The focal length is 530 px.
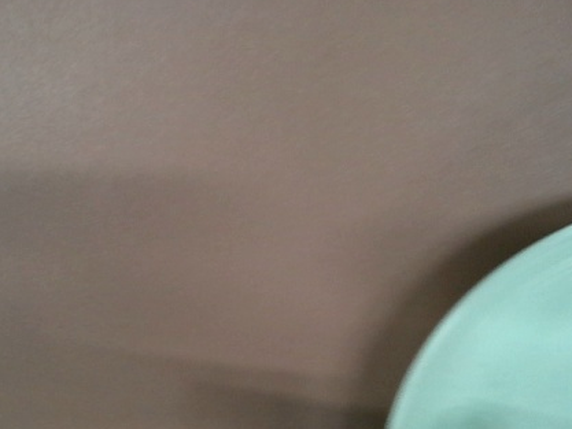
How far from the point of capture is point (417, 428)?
0.641ft

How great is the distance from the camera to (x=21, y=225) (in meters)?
0.21

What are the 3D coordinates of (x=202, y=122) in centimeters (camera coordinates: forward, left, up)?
(20.3, 3.2, 3.4)

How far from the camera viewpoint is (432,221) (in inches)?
7.85

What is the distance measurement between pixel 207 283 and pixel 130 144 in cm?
6.2

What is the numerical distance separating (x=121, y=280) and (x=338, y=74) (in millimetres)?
115

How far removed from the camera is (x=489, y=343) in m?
0.19

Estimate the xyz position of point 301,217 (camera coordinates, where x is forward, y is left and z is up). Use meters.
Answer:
(0.203, -0.005, -0.001)

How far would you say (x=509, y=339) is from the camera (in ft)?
0.64

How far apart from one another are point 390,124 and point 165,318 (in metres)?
0.11

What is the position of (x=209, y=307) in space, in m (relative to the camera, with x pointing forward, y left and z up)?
(0.209, 0.031, -0.037)

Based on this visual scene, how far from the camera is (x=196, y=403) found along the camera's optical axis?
0.21 metres

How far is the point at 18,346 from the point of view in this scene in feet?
0.71

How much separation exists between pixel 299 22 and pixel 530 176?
0.320ft

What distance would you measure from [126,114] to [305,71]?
70 mm

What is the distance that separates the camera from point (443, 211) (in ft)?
0.65

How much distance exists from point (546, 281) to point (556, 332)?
0.02 meters

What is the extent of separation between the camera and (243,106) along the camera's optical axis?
20.1cm
